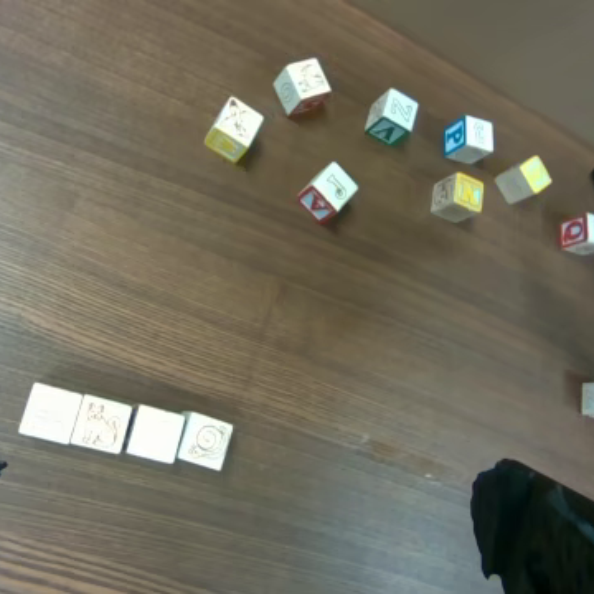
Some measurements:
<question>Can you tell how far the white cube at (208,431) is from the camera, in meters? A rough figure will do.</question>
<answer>Approximately 0.34 m.</answer>
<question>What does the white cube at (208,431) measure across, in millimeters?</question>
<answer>Approximately 29 mm.</answer>
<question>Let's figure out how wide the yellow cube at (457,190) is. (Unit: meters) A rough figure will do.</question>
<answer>Approximately 0.04 m.</answer>
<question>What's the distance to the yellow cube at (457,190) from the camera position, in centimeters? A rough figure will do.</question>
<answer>Approximately 45 cm.</answer>
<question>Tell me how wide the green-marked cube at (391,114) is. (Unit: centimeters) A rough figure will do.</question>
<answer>Approximately 4 cm.</answer>
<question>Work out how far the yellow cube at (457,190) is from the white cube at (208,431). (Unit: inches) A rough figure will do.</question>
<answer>Approximately 12 in.</answer>
